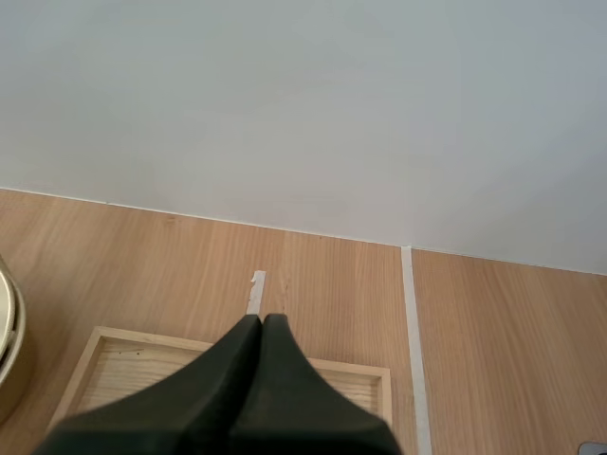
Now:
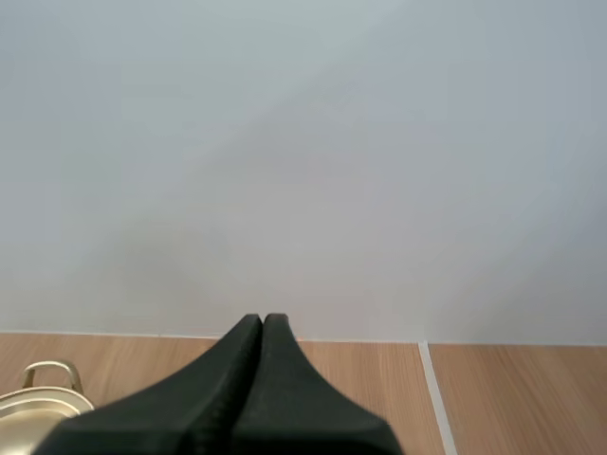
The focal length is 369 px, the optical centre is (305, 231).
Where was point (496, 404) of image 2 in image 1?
[471, 318]
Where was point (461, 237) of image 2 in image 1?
[487, 127]
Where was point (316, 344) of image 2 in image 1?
[287, 234]
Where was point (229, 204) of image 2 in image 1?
[191, 32]
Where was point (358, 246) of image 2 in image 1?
[358, 121]
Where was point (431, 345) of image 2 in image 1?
[414, 250]
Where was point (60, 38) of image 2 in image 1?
out of view
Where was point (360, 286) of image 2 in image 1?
[350, 173]
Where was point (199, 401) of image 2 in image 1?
on the gripper
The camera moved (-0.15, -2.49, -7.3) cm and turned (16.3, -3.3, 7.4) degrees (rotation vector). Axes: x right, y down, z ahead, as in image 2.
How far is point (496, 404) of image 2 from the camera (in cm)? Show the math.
In image 1: (471, 318)
Lens distortion: small
Corrected for the turn = (471, 318) rotated by (-16.3, 3.3, -7.4) degrees = (536, 417)
Parallax in x = 536 - 496 = 40 px
Pixels from centre = 536 - 305 = 231 px
Depth = (focal length * move right - pixels from centre * move ahead) / parallax = (369 * (-0.15) - 231 * (-7.3)) / 40 = (-55.35 - (-1686.3)) / 40 = 1630.95 / 40 = 40.8 cm
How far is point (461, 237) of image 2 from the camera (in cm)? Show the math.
In image 1: (487, 127)
Lens distortion: small
Corrected for the turn = (487, 127) rotated by (-16.3, 3.3, -7.4) degrees = (497, 210)
Parallax in x = 497 - 461 = 36 px
Pixels from centre = 497 - 305 = 192 px
Depth = (focal length * move right - pixels from centre * move ahead) / parallax = (369 * (-0.15) - 192 * (-7.3)) / 36 = (-55.35 - (-1401.6)) / 36 = 1346.25 / 36 = 37.4 cm
